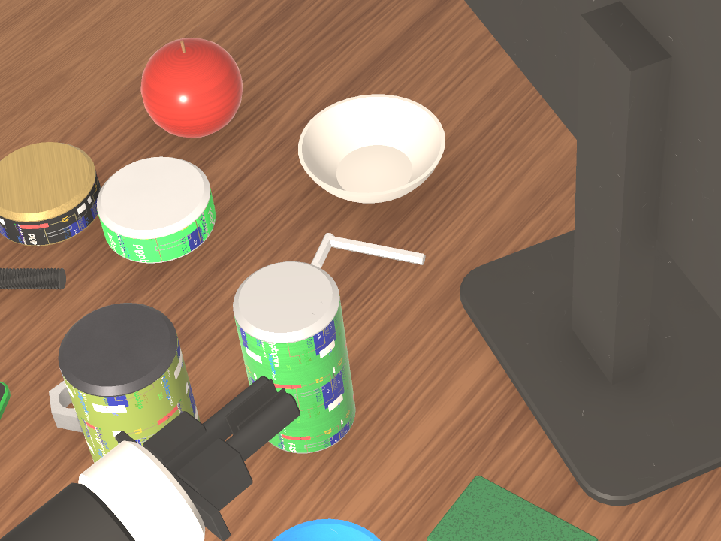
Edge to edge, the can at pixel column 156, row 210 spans 8.3 centimeters.
